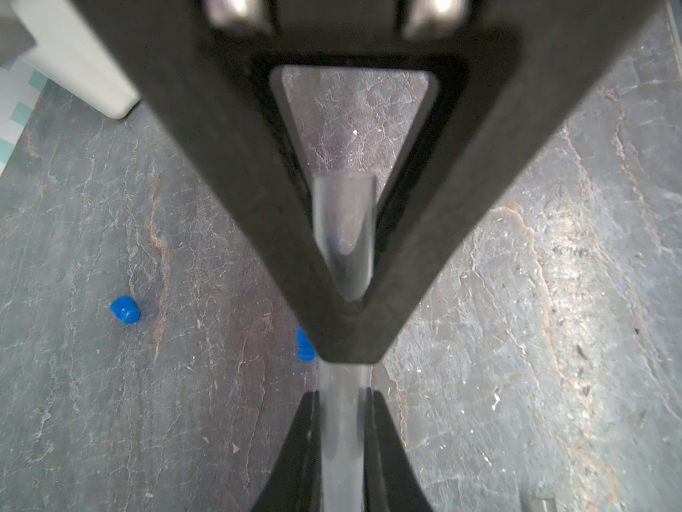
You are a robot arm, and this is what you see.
### Estimate the distance from the camera to pixel (x=48, y=173). [mm] Digits only.
352

### which one is more distant pixel (x=379, y=126) or pixel (x=659, y=424)
pixel (x=379, y=126)

### Along the viewing direction, how far away is pixel (x=194, y=259) in mm? Digits only.
252

